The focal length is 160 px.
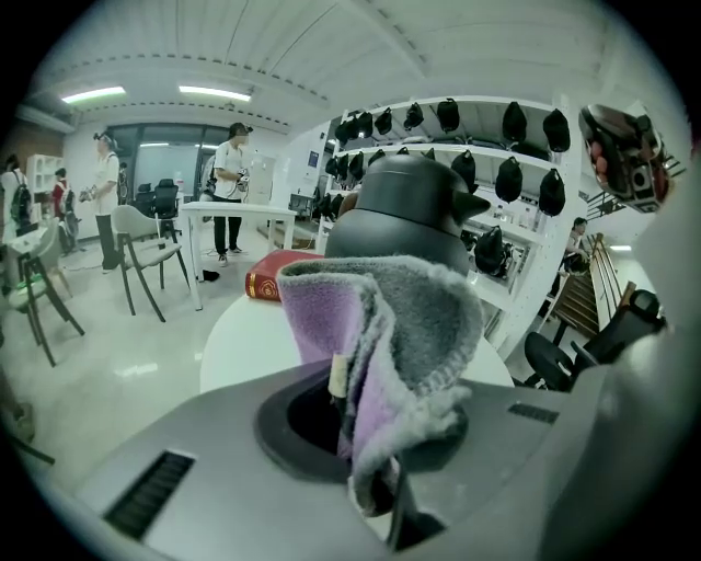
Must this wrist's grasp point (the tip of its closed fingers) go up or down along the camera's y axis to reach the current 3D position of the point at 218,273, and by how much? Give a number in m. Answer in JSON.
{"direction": "up", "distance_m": 0.110}

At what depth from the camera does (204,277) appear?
4.396 feet

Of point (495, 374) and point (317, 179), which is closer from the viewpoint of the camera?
point (495, 374)

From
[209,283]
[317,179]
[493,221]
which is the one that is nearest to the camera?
[493,221]

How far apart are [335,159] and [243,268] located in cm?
165.2

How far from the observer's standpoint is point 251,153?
298.8 cm

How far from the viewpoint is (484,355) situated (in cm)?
25.0

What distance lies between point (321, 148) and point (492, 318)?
5858 mm

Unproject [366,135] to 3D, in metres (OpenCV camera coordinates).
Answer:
(0.113, -1.341, 1.253)

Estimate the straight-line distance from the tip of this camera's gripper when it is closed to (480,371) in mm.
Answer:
249

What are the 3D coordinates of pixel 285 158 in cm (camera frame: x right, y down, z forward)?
(-186.5, -326.3, 369.5)

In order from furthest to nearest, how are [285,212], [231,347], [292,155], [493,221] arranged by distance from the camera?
[292,155] → [285,212] → [493,221] → [231,347]

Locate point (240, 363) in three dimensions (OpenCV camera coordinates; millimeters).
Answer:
(-135, 100, 160)

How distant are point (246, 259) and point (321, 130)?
4.693 meters

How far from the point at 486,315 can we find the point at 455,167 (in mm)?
1350

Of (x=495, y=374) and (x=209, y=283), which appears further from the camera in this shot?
(x=209, y=283)

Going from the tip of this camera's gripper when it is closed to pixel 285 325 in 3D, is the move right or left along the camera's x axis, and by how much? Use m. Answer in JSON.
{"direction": "left", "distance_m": 0.112}

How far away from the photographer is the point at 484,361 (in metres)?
0.237

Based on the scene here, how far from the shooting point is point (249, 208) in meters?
1.013

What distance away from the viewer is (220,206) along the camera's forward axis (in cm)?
84.5

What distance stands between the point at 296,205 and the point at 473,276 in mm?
4828

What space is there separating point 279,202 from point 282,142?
5.413 ft

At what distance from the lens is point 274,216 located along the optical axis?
3.631 feet

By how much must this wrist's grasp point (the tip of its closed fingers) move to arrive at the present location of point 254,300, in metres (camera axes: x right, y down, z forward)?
(-0.186, -0.014, 0.158)

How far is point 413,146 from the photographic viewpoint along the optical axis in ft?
3.255

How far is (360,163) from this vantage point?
4.300 ft

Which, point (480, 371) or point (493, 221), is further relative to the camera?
point (493, 221)
